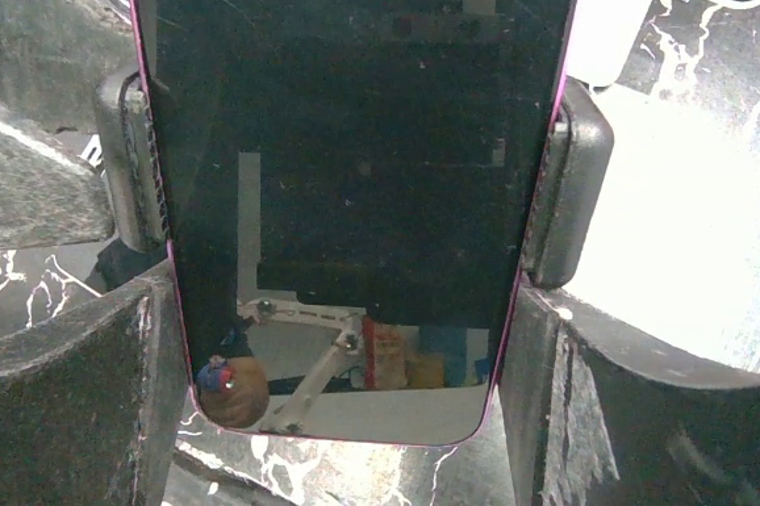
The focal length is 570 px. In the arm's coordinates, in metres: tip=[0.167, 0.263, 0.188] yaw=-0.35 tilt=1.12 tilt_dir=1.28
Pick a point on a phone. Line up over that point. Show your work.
Phone: at (350, 5)
Where the gripper would land: (347, 263)
Gap right in the image ≈ 0.012 m
Gap up in the image ≈ 0.029 m
Image right, in the arm's axes = (cos(yaw), sin(yaw)) = (cos(-0.35), sin(-0.35)) = (0.939, -0.343)
Image up, in the arm's axes = (-sin(yaw), cos(yaw)) = (0.343, 0.939)
Move = gap right × image right + gap up × image up = 0.012 × (0.939, -0.343) + 0.029 × (0.343, 0.939) = (0.021, 0.023) m
Target = tip + move = (0.167, 0.263) + (0.021, 0.023) = (0.188, 0.286) m
Length of the move = √(0.021² + 0.023²) = 0.031 m
Lined up before the move (within 0.02 m)? 0.031 ≥ 0.02, so no
